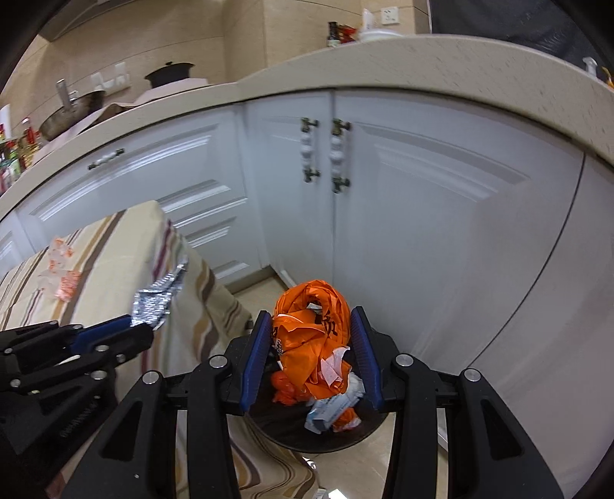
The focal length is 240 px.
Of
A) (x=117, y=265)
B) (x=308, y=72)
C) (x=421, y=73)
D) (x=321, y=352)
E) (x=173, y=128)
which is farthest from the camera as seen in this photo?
(x=173, y=128)

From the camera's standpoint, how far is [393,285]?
36.9cm

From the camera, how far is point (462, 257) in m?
0.237

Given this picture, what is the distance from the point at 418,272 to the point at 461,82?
9.94 inches

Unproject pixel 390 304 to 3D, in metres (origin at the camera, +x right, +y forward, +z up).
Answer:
(0.141, 0.393, -0.082)

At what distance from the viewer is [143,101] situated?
41.7cm

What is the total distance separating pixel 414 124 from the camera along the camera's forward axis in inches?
8.59

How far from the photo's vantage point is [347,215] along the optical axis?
1.315ft

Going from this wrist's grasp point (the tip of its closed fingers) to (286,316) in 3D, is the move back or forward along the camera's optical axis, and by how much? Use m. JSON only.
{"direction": "back", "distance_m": 0.019}

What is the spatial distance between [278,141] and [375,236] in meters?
0.324

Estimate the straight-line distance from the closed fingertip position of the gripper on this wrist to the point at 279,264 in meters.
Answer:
0.727

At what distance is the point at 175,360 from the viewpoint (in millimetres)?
243

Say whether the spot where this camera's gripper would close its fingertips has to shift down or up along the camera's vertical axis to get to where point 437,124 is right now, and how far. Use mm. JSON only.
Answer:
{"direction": "up", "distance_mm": 178}

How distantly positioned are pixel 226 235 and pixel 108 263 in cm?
54.9

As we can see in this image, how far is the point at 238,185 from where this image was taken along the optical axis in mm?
707

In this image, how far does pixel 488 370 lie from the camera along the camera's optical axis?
0.778ft

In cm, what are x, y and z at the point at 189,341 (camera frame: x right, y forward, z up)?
(-18.6, 31.4, -12.9)

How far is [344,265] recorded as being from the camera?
0.473 meters

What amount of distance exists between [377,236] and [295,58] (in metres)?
0.326

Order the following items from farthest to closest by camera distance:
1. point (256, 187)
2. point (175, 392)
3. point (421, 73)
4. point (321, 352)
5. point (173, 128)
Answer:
1. point (256, 187)
2. point (173, 128)
3. point (421, 73)
4. point (321, 352)
5. point (175, 392)

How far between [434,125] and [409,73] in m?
0.064

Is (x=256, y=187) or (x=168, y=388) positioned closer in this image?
(x=168, y=388)

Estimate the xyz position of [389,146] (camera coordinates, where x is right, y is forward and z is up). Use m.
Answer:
(0.101, 0.265, 0.142)

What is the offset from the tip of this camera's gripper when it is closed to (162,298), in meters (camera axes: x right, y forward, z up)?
(-0.108, 0.015, 0.007)

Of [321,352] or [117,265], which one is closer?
[321,352]

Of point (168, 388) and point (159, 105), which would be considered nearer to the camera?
point (168, 388)

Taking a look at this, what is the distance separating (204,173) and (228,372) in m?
0.681
